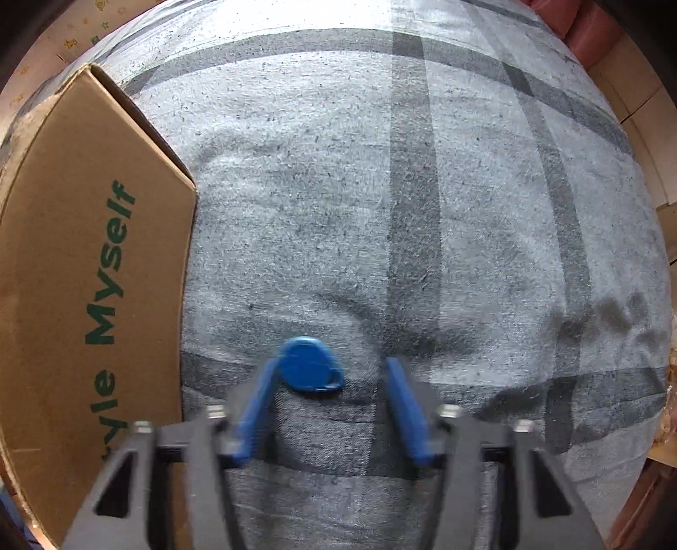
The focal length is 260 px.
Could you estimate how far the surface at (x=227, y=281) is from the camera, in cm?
about 12.9 centimeters
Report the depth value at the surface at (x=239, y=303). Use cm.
about 12.7 centimeters
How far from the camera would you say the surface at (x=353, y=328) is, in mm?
about 124 millimeters
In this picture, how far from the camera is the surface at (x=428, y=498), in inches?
about 4.2 inches
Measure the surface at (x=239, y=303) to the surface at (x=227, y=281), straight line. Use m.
about 0.014 meters
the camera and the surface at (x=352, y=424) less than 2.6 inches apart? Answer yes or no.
no
